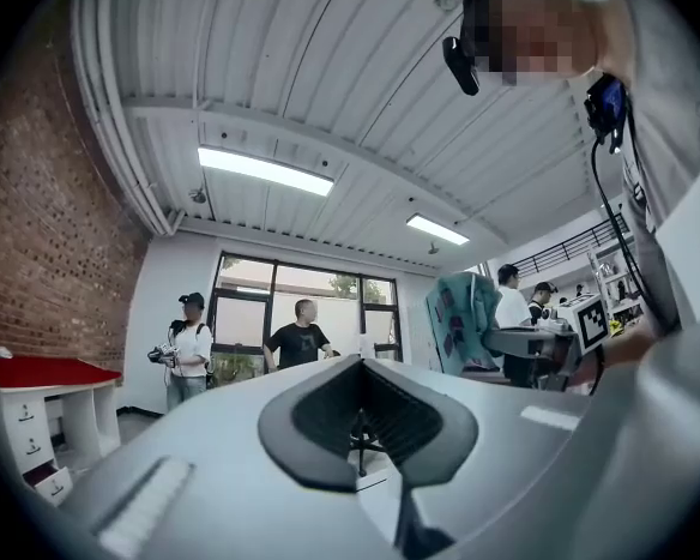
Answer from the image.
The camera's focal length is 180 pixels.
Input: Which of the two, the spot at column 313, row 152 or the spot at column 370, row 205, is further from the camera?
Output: the spot at column 370, row 205
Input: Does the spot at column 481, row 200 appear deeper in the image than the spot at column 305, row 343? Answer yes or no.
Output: yes
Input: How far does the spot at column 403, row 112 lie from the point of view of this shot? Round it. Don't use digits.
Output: one hundred eleven centimetres
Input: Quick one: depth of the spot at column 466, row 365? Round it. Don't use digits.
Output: twenty-two centimetres
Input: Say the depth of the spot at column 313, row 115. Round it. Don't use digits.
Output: one hundred sixteen centimetres
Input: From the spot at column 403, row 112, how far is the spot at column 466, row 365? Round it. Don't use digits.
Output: one hundred seventy-eight centimetres
